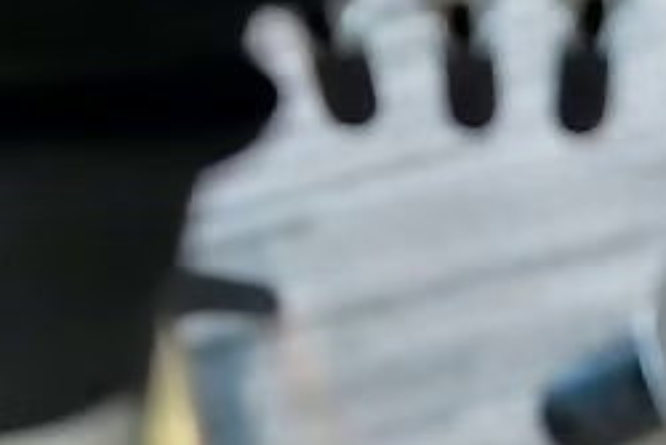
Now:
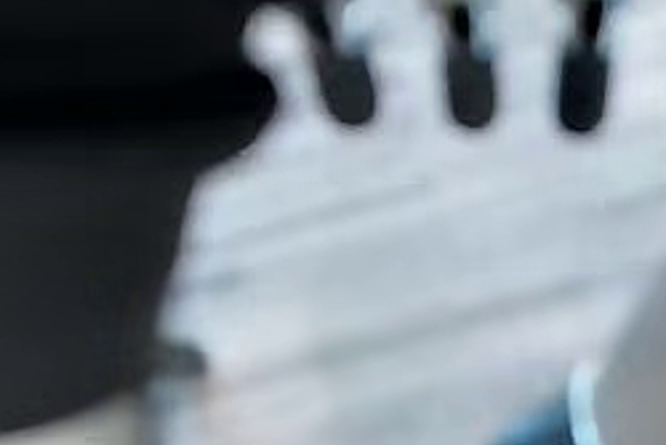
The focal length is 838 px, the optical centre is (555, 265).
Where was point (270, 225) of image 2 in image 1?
[338, 173]
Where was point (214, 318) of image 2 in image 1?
[285, 260]
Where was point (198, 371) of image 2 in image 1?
[269, 309]
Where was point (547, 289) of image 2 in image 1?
[601, 240]
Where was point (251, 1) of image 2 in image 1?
on the gripper
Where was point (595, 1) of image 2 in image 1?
on the gripper
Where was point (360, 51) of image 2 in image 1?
on the gripper
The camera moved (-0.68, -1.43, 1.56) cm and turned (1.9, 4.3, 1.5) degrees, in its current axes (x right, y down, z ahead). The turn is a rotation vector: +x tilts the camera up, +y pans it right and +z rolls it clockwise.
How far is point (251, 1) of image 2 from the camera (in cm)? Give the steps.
In image 1: it moves with the camera, so can't triangulate
Depth ≈ 6.4 cm
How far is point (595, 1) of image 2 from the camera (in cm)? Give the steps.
In image 1: it moves with the camera, so can't triangulate
Depth ≈ 13.1 cm
